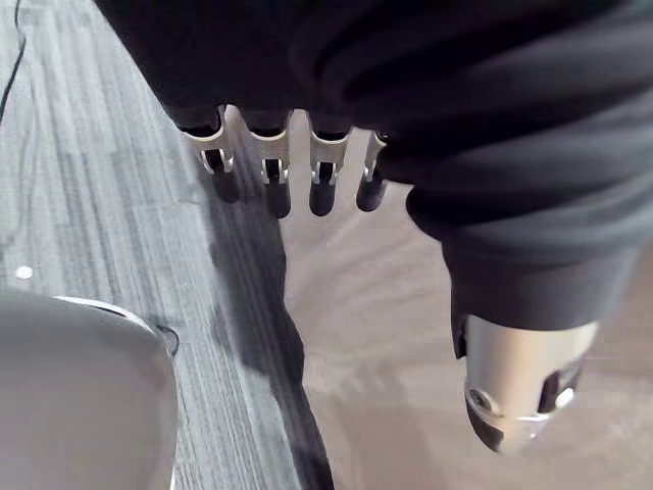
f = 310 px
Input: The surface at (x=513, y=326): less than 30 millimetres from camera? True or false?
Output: false
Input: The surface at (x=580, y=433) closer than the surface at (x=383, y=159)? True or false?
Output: false
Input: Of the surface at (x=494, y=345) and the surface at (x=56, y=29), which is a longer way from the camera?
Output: the surface at (x=56, y=29)
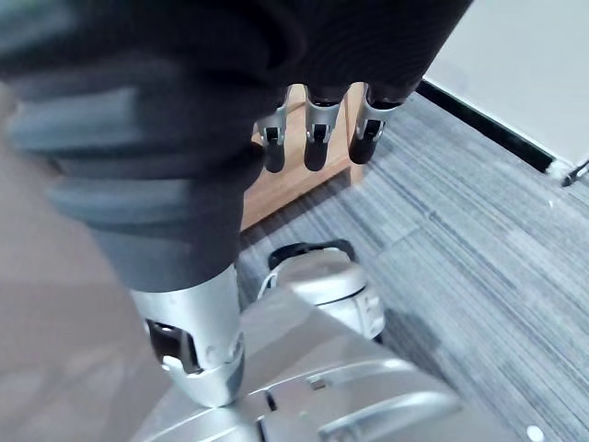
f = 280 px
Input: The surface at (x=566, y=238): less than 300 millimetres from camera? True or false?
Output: false
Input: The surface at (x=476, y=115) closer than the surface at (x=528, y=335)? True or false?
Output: false
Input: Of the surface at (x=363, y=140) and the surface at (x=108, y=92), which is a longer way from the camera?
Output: the surface at (x=363, y=140)
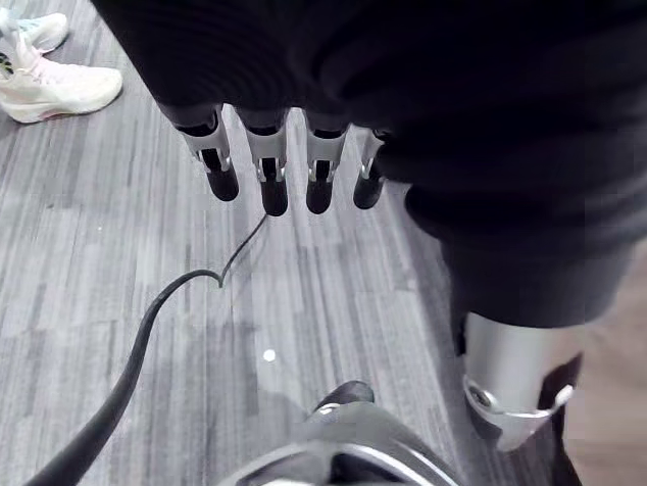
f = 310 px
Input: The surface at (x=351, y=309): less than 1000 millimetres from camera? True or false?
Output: true
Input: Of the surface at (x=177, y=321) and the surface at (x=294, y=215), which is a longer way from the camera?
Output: the surface at (x=294, y=215)
